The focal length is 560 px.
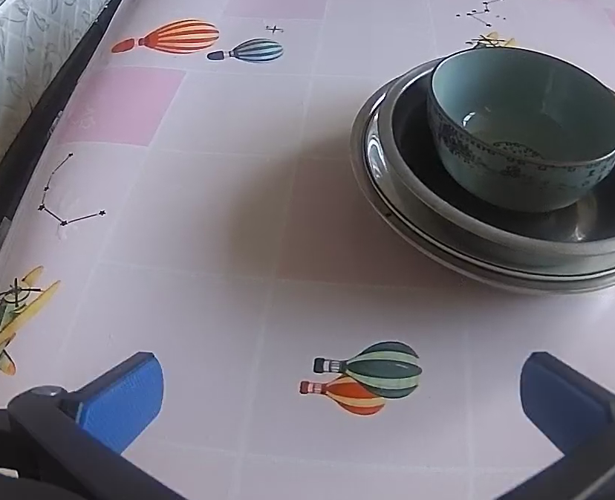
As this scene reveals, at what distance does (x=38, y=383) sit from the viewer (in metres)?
0.26

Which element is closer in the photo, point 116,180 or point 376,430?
point 376,430

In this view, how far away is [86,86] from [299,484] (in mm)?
361

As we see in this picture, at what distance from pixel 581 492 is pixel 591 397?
0.04 m

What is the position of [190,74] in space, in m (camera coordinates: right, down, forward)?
(-0.096, -0.141, 0.427)

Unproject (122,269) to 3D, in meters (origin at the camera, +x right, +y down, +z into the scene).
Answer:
(-0.105, 0.011, 0.302)

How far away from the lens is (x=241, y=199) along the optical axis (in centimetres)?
33.7

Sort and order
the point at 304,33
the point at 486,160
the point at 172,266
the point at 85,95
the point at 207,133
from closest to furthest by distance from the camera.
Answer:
the point at 486,160, the point at 172,266, the point at 207,133, the point at 85,95, the point at 304,33

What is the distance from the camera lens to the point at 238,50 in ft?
1.49

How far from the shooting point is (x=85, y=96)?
1.358 feet

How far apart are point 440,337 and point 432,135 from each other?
0.355 ft

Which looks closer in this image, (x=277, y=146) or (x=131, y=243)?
(x=131, y=243)

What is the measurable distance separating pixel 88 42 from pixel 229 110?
2.326 feet

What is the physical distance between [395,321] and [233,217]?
11.5 centimetres

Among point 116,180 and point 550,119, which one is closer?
point 550,119

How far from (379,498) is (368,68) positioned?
12.97 inches

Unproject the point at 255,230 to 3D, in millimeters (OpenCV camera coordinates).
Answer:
(-30, -11, 319)

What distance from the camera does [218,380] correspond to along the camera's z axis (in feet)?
0.85

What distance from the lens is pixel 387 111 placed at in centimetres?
29.6

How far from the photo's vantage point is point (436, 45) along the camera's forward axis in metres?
0.45

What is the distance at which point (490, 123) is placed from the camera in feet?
1.06

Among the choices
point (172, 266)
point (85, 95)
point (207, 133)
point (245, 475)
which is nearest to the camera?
point (245, 475)

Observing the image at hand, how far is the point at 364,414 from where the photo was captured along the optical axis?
0.25 m
